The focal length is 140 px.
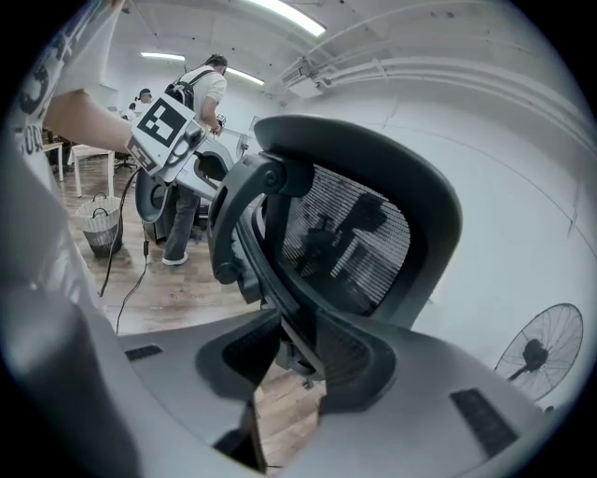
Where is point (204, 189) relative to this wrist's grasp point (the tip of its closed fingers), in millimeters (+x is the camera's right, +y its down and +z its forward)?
(-151, -134, 92)

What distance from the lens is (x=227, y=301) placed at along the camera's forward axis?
965 millimetres

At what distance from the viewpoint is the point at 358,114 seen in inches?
71.16

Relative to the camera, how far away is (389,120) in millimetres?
1423

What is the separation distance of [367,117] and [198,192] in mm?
2708

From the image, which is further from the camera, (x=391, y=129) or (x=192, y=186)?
(x=391, y=129)

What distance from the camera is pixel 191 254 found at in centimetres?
115.9

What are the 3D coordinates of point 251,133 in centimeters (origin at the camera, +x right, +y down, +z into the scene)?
(-165.5, -359.2, 393.8)

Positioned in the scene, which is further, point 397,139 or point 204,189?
point 397,139

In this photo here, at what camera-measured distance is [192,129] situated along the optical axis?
144mm

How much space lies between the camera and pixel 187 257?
1088 millimetres

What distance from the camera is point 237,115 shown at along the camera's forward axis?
3371mm

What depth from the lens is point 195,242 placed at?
51.06 inches

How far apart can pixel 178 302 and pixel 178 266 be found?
374 millimetres

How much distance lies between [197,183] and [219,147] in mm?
74

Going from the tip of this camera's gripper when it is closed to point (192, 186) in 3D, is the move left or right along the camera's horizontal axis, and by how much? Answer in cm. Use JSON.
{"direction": "left", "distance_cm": 16.7}

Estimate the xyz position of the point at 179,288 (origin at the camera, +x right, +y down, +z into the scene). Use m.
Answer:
(-0.923, 0.388, 0.836)

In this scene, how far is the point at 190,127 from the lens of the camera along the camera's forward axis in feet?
0.468

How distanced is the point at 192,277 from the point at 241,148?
3913 mm

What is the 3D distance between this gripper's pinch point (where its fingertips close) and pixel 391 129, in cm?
240.3

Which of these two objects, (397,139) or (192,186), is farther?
(397,139)

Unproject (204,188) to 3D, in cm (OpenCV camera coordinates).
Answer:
(-15.9, -8.4, 19.8)

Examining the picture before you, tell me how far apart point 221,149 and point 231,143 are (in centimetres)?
520.7

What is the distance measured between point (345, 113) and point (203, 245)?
313.9 centimetres
